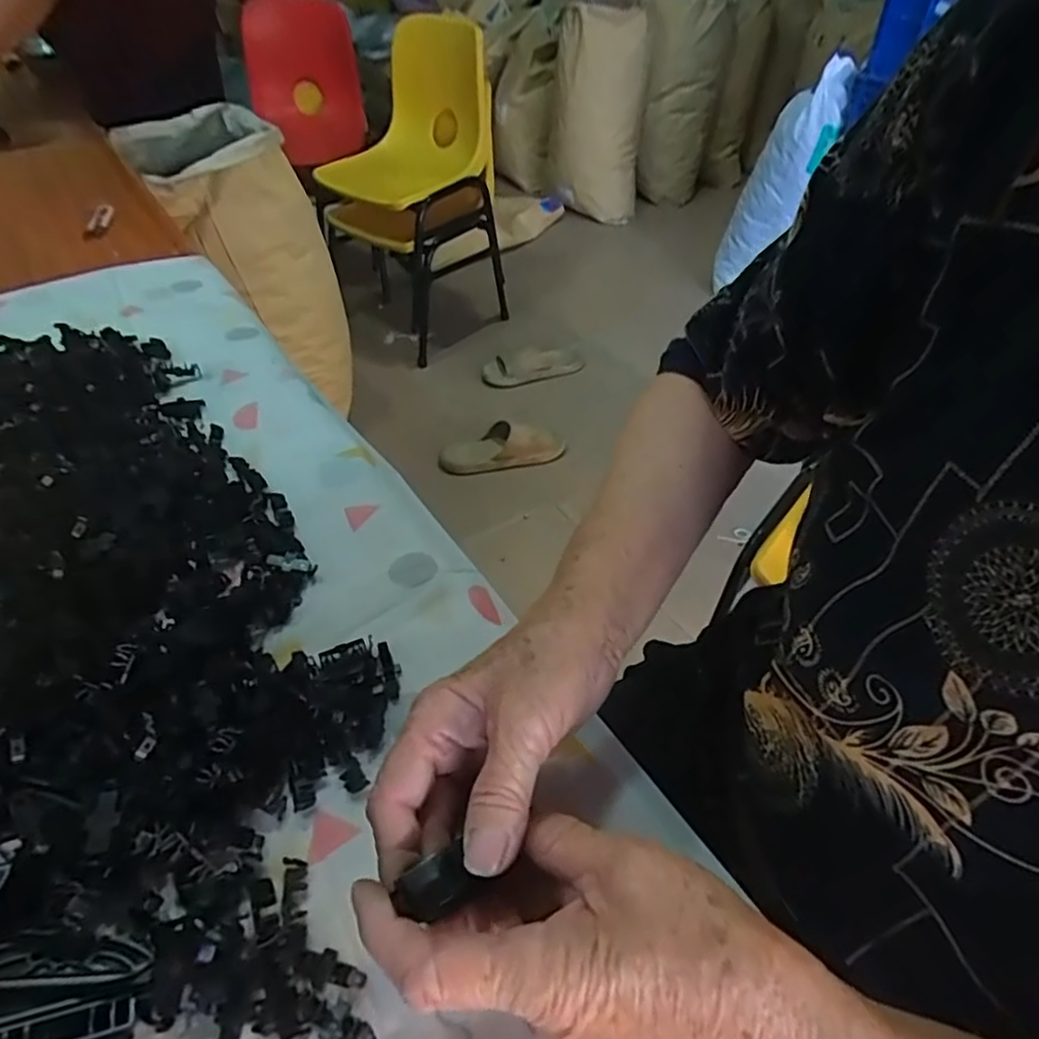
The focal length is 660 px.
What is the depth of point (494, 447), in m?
1.438
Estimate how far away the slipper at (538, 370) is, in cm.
172.3
